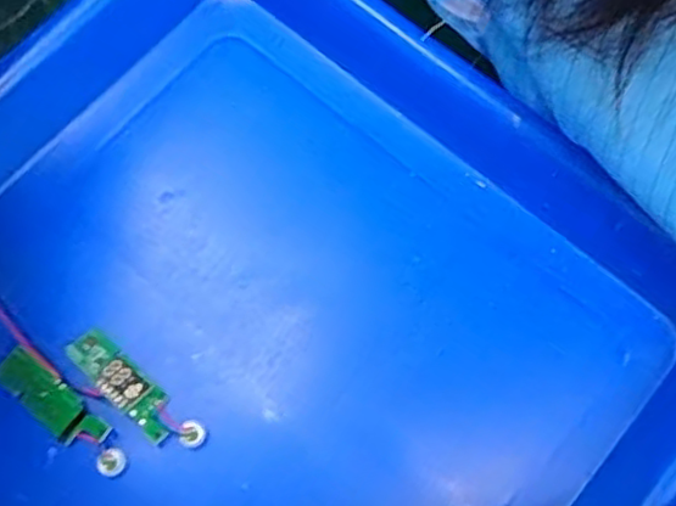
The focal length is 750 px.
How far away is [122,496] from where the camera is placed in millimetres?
233

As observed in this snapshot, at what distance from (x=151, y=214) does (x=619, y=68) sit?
0.520 ft

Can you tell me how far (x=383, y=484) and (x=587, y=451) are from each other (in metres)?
0.065

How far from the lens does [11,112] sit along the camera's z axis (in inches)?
10.18

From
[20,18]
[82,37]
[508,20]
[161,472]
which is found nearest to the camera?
[508,20]

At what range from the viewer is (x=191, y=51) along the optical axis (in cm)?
27.8

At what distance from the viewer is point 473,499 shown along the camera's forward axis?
0.771ft

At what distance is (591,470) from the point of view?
0.227 meters

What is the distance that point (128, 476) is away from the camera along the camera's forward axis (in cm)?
23.5

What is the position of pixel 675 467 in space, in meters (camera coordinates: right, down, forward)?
(0.094, 0.060, 0.205)

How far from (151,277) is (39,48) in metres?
0.085

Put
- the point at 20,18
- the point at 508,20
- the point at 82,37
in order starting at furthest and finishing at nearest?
the point at 20,18 → the point at 82,37 → the point at 508,20

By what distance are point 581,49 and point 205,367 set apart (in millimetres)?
149

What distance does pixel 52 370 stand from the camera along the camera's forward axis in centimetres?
24.1

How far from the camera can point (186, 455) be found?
0.239m

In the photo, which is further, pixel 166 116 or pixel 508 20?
pixel 166 116

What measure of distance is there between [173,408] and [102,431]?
0.021 meters

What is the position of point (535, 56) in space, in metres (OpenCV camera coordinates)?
(0.056, -0.055, 0.208)

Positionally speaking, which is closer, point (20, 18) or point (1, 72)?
point (1, 72)

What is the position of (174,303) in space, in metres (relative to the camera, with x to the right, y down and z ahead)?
(-0.052, 0.016, 0.249)

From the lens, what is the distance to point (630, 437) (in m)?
0.224

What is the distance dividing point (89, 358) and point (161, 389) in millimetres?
24
